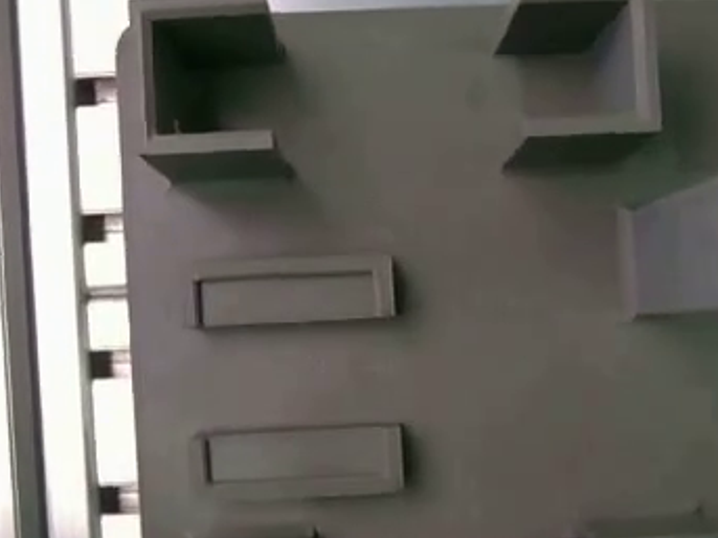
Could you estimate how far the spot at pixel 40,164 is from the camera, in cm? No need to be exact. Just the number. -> 25
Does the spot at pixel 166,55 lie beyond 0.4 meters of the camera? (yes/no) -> no
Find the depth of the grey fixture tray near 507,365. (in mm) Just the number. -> 235
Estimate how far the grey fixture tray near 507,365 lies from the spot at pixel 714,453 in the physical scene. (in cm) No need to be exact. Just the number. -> 7
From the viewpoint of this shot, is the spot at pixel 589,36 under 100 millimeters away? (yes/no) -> no
